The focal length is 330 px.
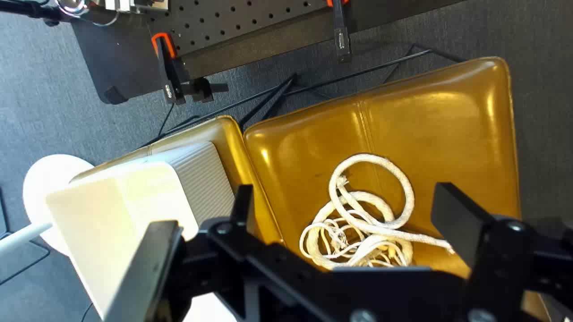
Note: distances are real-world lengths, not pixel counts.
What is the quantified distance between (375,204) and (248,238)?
0.545 m

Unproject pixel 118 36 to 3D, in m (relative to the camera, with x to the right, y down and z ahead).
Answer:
(-0.262, -0.196, 0.514)

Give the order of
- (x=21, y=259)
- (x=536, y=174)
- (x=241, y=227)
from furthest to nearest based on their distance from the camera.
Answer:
(x=21, y=259), (x=536, y=174), (x=241, y=227)

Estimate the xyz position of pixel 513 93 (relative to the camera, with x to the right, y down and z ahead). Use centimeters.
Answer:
(76.3, -22.8, 110.2)

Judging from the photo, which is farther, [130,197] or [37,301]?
[37,301]

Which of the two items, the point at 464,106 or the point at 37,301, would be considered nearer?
the point at 464,106

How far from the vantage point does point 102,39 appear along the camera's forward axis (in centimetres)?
52.1

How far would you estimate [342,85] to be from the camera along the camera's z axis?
1.233 meters

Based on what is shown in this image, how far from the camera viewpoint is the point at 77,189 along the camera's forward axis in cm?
63.9

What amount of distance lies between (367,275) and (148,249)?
0.067 meters

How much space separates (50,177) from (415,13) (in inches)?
71.91

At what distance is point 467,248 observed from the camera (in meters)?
0.127

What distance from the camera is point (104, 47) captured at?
20.68 inches

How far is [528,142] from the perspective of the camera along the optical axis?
1.138m

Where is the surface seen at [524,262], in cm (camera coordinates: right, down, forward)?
(6.4, 2.7, 8.8)

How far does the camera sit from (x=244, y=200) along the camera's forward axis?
0.137 meters

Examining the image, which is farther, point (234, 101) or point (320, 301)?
point (234, 101)

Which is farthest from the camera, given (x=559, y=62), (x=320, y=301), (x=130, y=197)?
(x=559, y=62)

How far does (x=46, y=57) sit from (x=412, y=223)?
1.667 metres

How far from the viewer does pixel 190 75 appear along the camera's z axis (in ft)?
1.685

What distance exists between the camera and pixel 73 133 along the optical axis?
1.558 metres

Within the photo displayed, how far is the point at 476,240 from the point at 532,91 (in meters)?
1.251

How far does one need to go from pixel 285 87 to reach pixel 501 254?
123.0 cm
